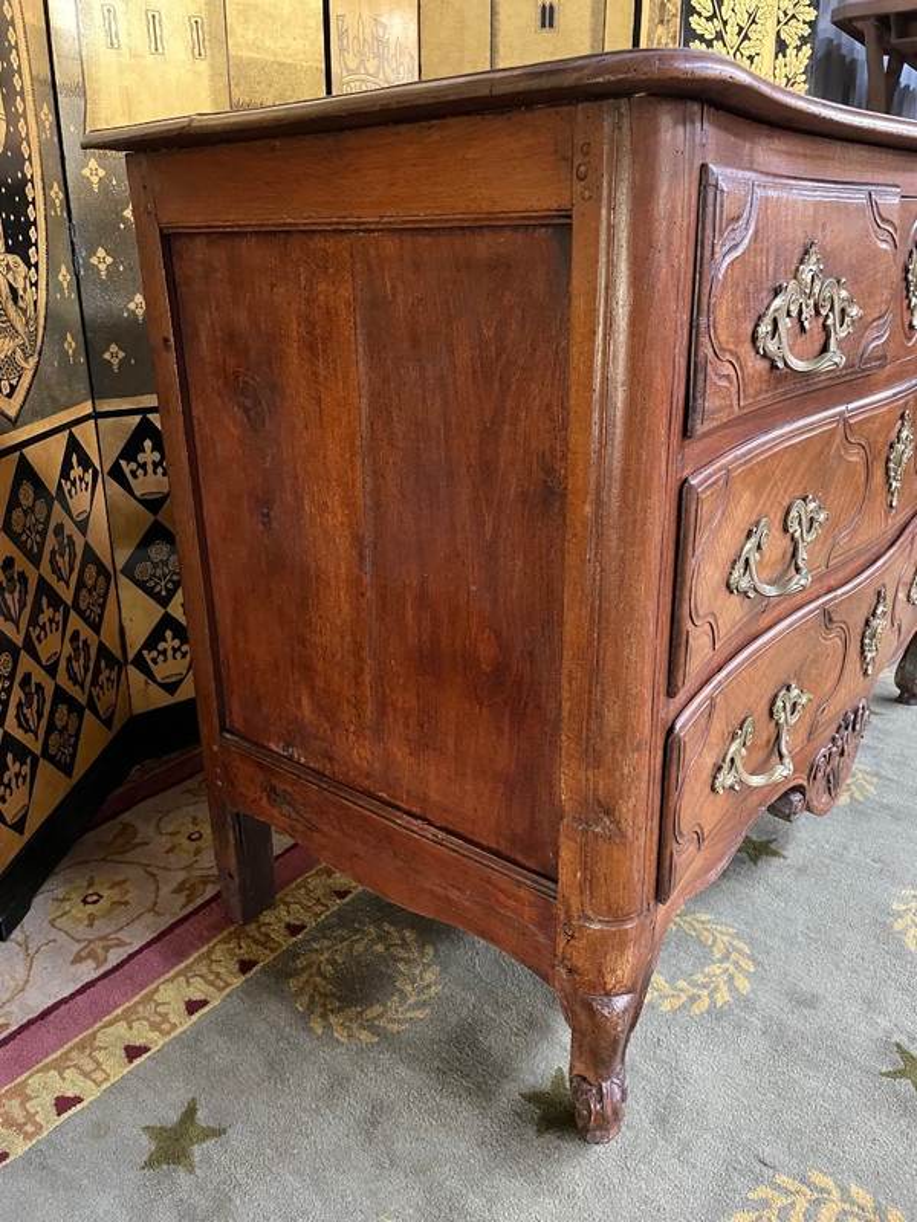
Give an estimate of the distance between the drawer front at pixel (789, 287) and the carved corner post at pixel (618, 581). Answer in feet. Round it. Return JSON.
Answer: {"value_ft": 1}
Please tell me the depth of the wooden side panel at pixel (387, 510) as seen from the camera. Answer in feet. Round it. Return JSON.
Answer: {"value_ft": 4}
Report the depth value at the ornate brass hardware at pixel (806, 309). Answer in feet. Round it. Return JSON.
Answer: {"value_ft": 4}
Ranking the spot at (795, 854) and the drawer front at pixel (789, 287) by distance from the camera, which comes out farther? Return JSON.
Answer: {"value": "spot at (795, 854)"}
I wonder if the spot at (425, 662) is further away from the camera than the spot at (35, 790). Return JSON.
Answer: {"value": false}
